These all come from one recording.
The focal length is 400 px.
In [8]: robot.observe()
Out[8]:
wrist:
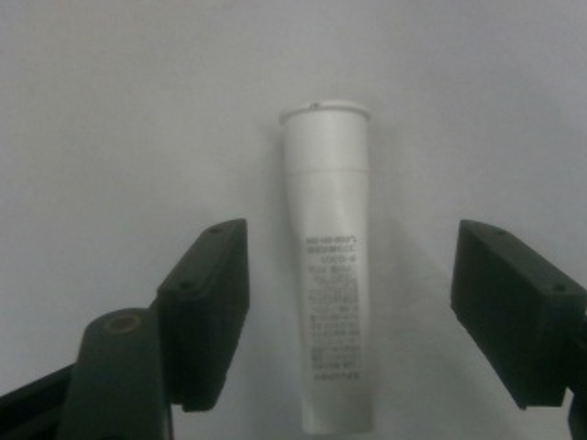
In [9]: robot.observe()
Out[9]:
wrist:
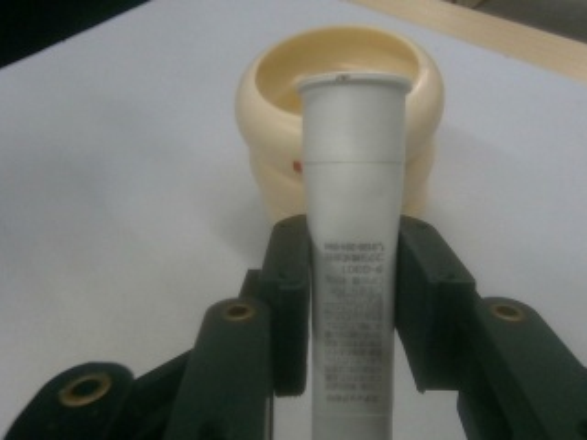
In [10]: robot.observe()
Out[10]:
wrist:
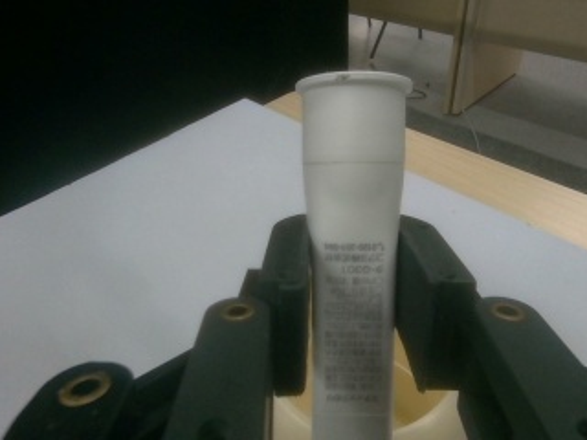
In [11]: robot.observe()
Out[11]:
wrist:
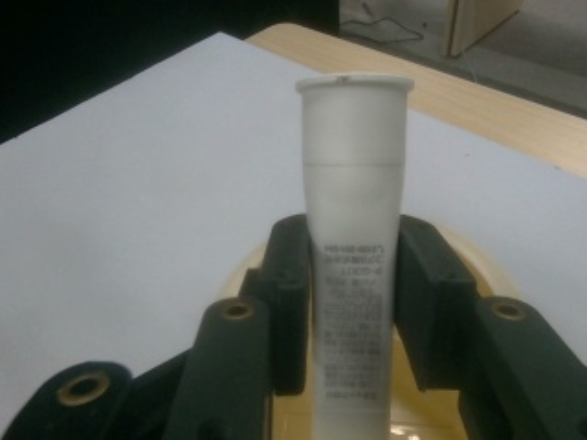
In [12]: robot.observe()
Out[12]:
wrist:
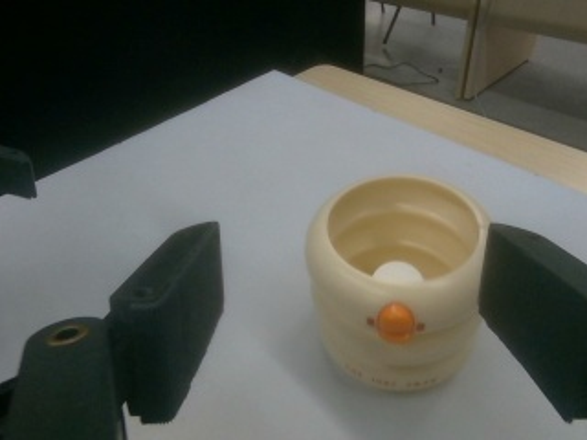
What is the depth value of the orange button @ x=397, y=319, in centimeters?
17.9 centimetres.

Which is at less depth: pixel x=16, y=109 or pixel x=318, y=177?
Pixel x=318, y=177.

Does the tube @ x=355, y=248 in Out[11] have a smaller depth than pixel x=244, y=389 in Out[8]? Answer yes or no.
Yes.

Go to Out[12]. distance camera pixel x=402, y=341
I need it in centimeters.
18.5 centimetres.

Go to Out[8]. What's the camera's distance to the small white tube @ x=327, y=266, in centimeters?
10.8 centimetres.

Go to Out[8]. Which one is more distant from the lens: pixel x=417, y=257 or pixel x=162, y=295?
Pixel x=417, y=257.

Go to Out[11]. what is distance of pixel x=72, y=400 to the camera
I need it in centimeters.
5.8 centimetres.

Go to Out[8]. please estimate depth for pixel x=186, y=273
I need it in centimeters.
7.3 centimetres.

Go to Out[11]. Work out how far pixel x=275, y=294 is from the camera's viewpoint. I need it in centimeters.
7.2 centimetres.

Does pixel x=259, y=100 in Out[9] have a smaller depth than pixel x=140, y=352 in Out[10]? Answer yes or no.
Yes.

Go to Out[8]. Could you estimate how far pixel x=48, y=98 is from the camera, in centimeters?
14.1 centimetres.

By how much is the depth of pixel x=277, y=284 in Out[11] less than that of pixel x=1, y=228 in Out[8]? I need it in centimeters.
6.7 centimetres.

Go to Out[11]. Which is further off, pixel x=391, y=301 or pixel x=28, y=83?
Pixel x=28, y=83.

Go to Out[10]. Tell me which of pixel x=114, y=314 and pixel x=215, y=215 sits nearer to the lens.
Pixel x=114, y=314.

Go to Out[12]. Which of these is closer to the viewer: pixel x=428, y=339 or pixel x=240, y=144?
Pixel x=428, y=339.

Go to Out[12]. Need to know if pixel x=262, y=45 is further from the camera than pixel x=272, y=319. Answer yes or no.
Yes.

